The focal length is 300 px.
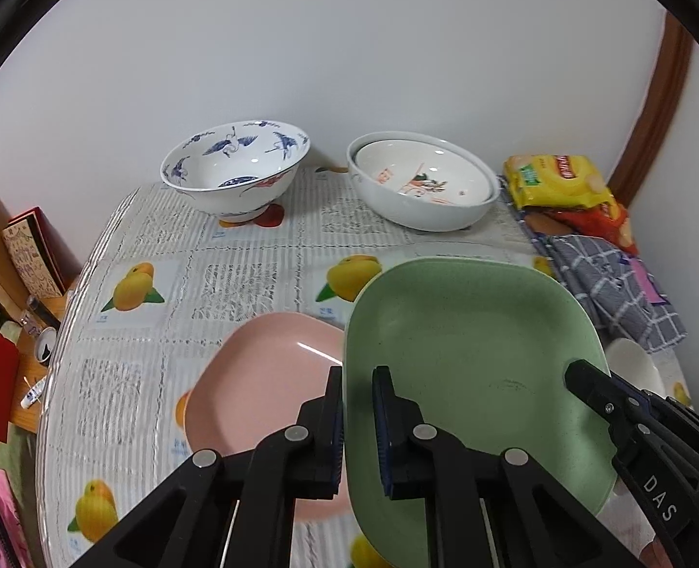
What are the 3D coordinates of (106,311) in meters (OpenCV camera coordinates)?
(-0.266, 0.026, 0.247)

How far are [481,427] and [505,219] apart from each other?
37.0cm

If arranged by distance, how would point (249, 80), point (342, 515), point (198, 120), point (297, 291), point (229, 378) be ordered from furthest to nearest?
point (198, 120) > point (249, 80) > point (297, 291) > point (229, 378) > point (342, 515)

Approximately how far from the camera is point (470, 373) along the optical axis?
0.137 metres

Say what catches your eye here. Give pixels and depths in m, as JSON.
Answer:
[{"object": "green plate", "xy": [464, 351], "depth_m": 0.143}]

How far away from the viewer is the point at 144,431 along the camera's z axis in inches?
7.19

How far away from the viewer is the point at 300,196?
1.273 feet

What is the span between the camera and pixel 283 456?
0.065 meters

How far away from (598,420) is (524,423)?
0.150 ft

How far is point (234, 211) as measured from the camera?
300 mm

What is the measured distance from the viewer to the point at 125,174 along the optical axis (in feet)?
1.243

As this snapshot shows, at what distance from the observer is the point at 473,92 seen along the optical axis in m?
0.364

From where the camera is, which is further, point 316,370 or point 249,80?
point 249,80

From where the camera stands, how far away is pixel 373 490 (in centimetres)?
9.5

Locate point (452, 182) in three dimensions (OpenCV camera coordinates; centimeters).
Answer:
(14.8, -15.0, 40.1)

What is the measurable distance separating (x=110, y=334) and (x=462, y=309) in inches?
12.54

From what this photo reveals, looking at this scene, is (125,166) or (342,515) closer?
(342,515)

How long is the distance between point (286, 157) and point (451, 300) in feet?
1.008
